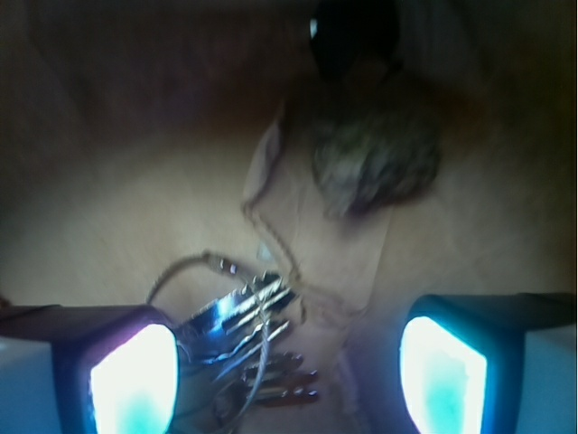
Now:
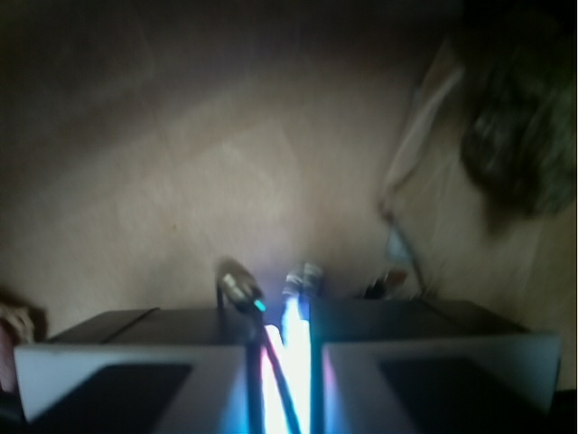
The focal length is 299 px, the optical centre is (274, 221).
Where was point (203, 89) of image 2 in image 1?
[125, 140]
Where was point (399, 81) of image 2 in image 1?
[271, 125]
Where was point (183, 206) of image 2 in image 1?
[111, 225]
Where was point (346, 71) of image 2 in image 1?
[231, 121]
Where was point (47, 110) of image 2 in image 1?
[17, 161]
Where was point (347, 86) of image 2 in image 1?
[231, 131]
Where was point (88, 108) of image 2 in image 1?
[45, 158]
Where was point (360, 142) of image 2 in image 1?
[241, 172]
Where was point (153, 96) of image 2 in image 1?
[90, 147]
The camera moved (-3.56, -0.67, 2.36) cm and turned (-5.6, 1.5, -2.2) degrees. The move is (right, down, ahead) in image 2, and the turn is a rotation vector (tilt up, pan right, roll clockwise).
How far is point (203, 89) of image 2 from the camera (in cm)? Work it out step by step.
Same point in image 1: (125, 140)
Lens distortion: small
Corrected for the turn = (125, 140) rotated by (5.6, -1.5, 2.2) degrees = (114, 100)
Parallax in x = 114 - 203 = -89 px
Pixels from centre = 114 - 274 = -160 px
Depth = (focal length * move right - pixels from centre * move ahead) / parallax = (299 * (-3.56) - (-160) * 2.36) / (-89) = (-1064.44 - (-377.6)) / (-89) = -686.84 / (-89) = 7.7 cm
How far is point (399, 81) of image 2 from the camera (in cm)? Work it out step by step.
Same point in image 1: (271, 125)
Lens distortion: small
Corrected for the turn = (271, 125) rotated by (5.6, -1.5, 2.2) degrees = (267, 91)
Parallax in x = 267 - 399 = -132 px
Pixels from centre = 267 - 274 = -7 px
Depth = (focal length * move right - pixels from centre * move ahead) / parallax = (299 * (-3.56) - (-7) * 2.36) / (-132) = (-1064.44 - (-16.52)) / (-132) = -1047.92 / (-132) = 7.9 cm
